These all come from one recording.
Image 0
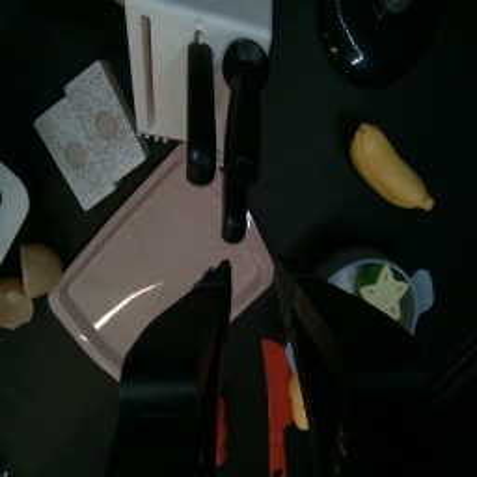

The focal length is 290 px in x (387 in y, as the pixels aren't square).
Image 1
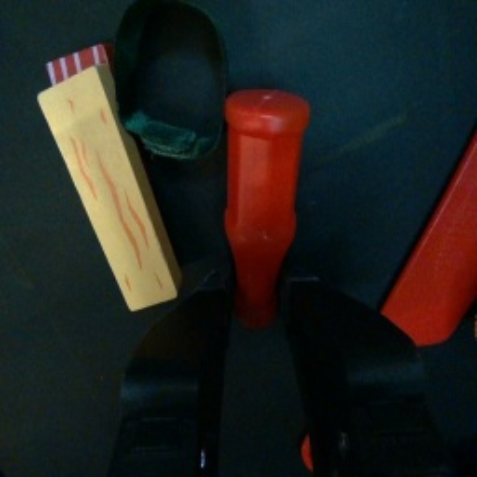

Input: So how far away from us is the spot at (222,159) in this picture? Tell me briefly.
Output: The spot at (222,159) sits about 129mm away.
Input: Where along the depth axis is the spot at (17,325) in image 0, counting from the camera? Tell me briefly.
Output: The camera is 310mm from the spot at (17,325) in image 0.
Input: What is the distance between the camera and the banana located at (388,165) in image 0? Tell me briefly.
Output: 270mm or so.
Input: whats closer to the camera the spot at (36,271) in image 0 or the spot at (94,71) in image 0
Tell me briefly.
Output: Should be the spot at (94,71) in image 0.
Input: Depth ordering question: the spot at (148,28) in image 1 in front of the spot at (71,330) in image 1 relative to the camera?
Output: Yes
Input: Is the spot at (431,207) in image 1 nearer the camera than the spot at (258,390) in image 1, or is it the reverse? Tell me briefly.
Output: Closer: the spot at (431,207) in image 1
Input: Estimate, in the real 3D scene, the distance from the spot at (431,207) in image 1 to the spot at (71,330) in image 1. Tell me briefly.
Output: 189mm
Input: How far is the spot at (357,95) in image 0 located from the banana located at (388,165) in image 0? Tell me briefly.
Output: My estimate is 58mm.
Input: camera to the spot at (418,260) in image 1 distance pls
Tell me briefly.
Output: 141mm from the camera.
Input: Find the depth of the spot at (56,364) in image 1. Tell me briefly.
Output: Estimated at 165mm.
